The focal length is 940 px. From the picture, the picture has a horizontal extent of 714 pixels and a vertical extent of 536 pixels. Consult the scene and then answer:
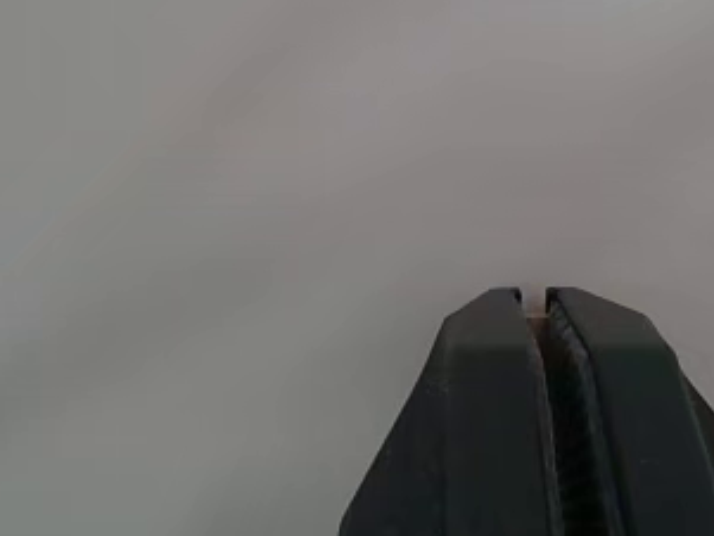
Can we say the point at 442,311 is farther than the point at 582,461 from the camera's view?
Yes

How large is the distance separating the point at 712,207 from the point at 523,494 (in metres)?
0.058

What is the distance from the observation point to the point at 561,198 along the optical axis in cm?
10.9

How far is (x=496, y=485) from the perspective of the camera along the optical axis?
2.56 inches

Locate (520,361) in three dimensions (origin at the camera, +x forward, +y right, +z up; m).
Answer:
(0.075, 0.013, -0.008)

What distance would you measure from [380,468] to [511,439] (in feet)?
0.034

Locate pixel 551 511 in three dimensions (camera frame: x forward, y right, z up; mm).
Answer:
(63, 13, -17)

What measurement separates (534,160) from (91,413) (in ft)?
0.195

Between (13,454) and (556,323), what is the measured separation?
0.216ft

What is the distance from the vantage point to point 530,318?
9.4 cm

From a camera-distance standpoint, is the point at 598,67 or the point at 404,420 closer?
the point at 404,420

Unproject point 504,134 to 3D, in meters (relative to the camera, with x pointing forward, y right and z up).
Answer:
(0.110, 0.018, 0.016)

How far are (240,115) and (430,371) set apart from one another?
1.91 inches

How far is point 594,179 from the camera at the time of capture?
108 millimetres

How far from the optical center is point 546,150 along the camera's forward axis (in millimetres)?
109

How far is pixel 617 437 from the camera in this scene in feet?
0.223

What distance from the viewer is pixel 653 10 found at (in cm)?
10.9

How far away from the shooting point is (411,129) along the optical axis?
110mm

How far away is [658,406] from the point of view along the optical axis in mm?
70
